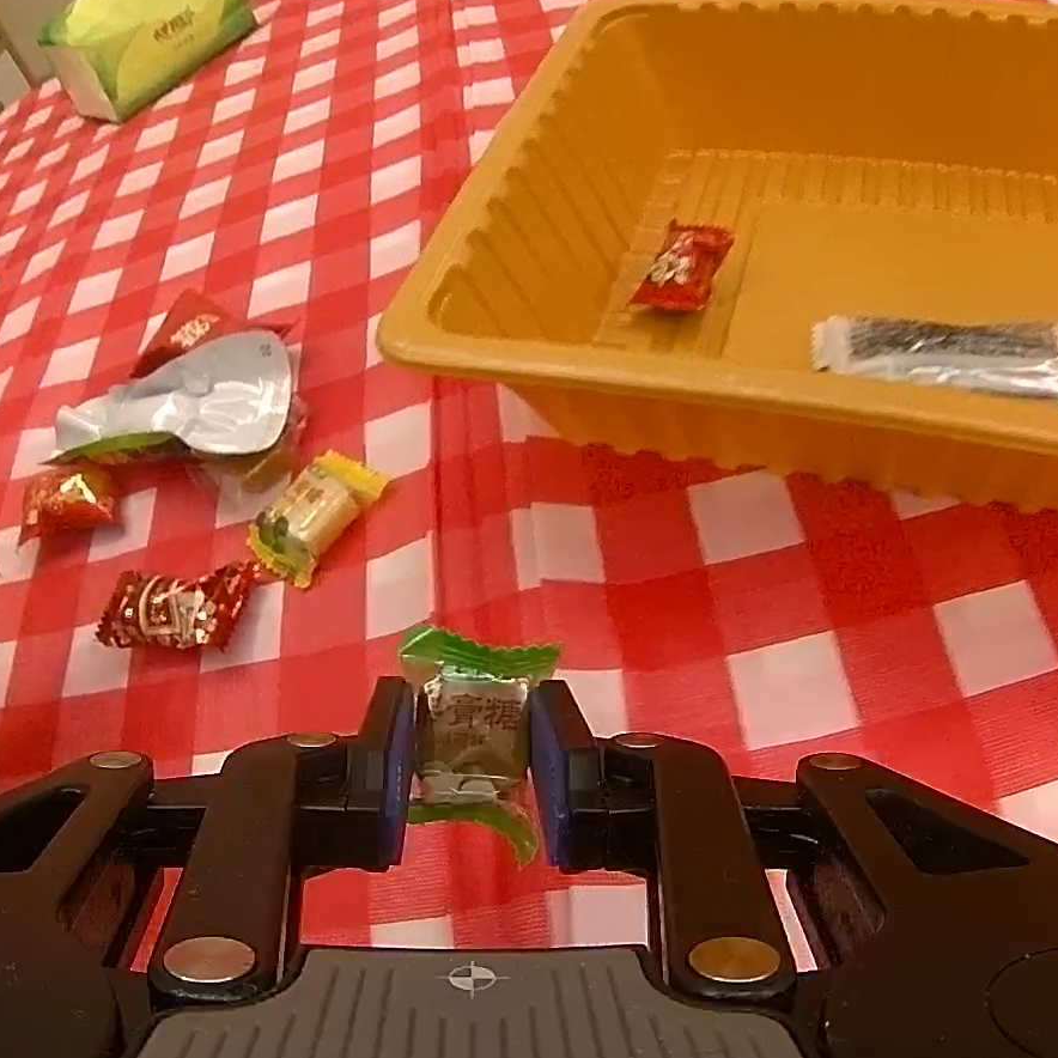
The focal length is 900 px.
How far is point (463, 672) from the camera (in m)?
0.144
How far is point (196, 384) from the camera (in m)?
0.308
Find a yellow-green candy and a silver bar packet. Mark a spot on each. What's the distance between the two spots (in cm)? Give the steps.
Yellow-green candy: pixel (312, 516), depth ≈ 27.3 cm
Silver bar packet: pixel (965, 357), depth ≈ 22.1 cm
Offset across the image ≈ 19.2 cm
Depth offset = 27.3 - 22.1 = 5.2 cm
Total distance = √(offset across the image² + depth offset²) = √(19.2² + 5.2²) = 19.9 cm
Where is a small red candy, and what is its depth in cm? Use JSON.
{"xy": [680, 267], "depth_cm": 28.1}
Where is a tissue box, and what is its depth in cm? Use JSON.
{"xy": [151, 31], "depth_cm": 54.7}
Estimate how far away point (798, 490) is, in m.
0.241
